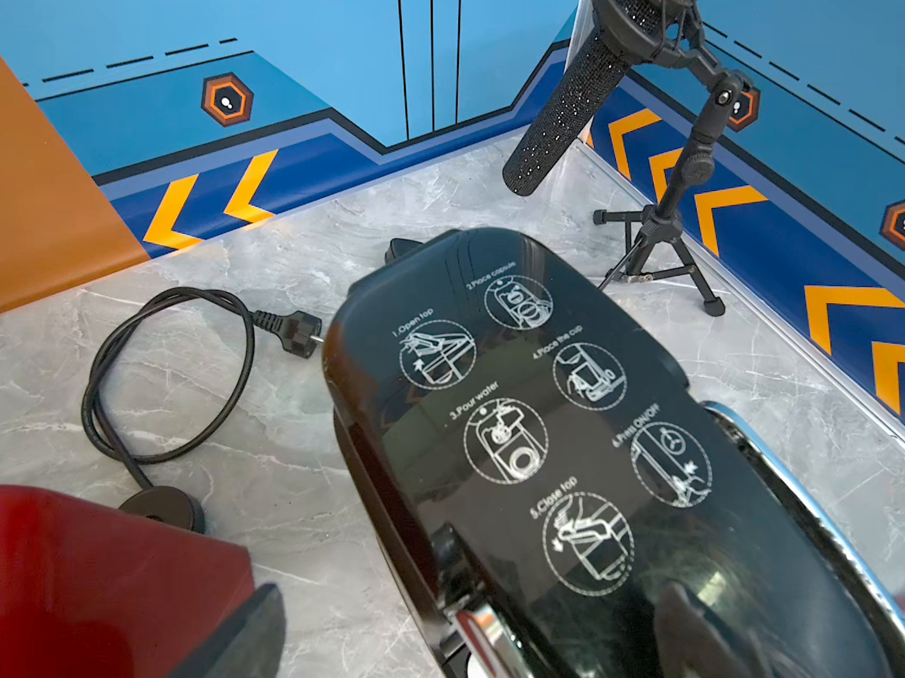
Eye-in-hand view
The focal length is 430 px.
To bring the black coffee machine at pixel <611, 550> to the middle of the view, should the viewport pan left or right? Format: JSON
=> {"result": "right"}
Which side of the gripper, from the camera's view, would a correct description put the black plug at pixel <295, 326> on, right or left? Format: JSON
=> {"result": "left"}
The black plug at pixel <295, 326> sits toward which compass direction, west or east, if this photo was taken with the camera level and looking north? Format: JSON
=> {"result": "west"}
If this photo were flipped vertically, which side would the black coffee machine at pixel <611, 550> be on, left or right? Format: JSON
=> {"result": "right"}
